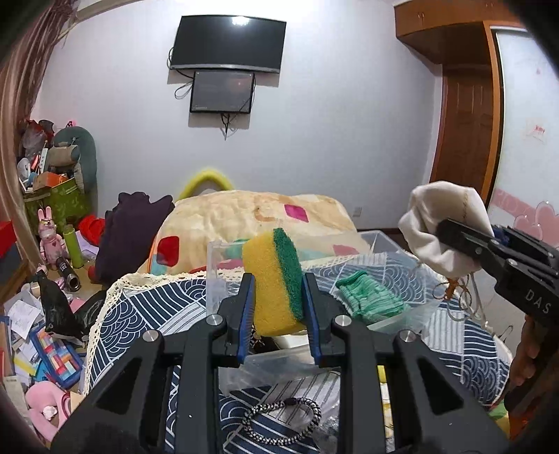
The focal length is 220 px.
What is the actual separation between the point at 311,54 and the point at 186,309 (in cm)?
166.8

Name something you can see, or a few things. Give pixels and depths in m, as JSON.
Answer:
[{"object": "sponge", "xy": [273, 279], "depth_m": 0.114}]

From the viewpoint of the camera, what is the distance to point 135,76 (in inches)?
36.41

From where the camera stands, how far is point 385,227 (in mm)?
2097

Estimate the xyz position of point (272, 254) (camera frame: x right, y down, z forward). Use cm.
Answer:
(-0.4, 1.6, 12.2)

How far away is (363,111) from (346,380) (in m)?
1.839

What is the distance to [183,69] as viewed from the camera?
1021 mm

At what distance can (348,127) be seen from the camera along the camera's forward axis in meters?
1.499

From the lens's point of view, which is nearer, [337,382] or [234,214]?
[337,382]

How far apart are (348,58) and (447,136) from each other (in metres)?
1.265

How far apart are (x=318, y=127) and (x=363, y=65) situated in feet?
2.311

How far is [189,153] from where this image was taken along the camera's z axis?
1298 millimetres

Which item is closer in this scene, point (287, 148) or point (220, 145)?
point (220, 145)

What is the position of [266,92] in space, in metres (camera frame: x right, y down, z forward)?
(-0.095, -0.899, 1.246)

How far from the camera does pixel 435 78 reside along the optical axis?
4.721ft

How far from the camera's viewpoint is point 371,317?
215 millimetres

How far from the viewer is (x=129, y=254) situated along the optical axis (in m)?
0.508

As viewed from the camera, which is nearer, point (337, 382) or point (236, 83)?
point (337, 382)
